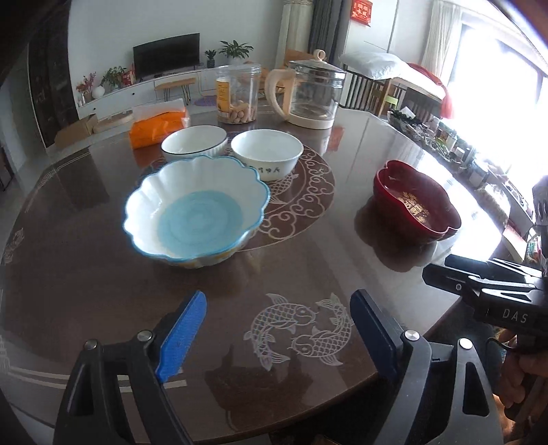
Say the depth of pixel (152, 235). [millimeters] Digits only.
222
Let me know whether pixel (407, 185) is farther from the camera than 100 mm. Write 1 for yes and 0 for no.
1
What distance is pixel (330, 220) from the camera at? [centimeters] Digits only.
29
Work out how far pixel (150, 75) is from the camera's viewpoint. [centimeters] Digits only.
167
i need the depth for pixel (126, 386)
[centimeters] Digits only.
13
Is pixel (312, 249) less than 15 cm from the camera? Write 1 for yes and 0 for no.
0
